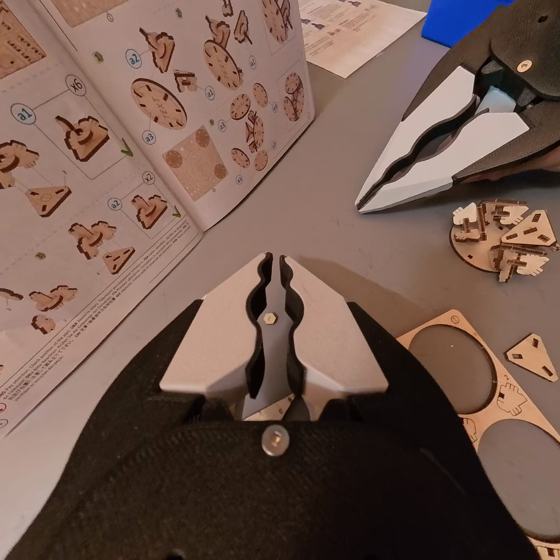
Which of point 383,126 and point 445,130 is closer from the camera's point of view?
point 445,130

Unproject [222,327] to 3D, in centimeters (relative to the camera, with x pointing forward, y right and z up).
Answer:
(8.3, -2.1, -1.7)

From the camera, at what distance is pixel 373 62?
30.8 cm

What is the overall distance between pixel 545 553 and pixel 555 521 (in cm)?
1.6

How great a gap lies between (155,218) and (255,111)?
0.119 metres

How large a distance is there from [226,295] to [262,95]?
0.599 ft

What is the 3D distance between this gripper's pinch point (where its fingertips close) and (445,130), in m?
0.149

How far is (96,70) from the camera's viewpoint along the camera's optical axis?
0.383ft

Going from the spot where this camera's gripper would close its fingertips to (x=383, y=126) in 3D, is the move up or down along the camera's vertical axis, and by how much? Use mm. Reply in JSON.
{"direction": "up", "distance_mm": 153}

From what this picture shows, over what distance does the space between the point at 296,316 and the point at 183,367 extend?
5.2cm

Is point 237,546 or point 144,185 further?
point 144,185

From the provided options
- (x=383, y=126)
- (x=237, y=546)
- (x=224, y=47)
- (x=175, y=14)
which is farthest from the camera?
(x=383, y=126)

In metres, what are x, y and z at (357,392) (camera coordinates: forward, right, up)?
(0.064, 0.021, -0.031)

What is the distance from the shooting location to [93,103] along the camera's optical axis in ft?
0.391

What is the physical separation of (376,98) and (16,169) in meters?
0.331

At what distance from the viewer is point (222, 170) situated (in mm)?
187

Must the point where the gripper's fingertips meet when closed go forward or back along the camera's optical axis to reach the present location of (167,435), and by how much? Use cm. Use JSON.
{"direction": "back", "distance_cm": 10.2}

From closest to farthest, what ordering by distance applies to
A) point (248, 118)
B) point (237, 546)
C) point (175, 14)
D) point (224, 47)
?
point (237, 546) → point (175, 14) → point (224, 47) → point (248, 118)

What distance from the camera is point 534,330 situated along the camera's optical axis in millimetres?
163

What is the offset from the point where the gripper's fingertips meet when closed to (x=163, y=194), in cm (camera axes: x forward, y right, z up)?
(0.9, -8.0, 4.4)

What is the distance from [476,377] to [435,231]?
0.375 feet

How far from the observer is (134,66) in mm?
126

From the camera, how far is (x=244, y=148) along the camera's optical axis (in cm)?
19.5

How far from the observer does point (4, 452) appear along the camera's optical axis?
138 mm

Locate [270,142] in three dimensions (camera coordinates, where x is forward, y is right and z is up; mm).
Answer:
(216, -9, 127)

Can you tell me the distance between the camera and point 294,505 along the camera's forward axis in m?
0.042
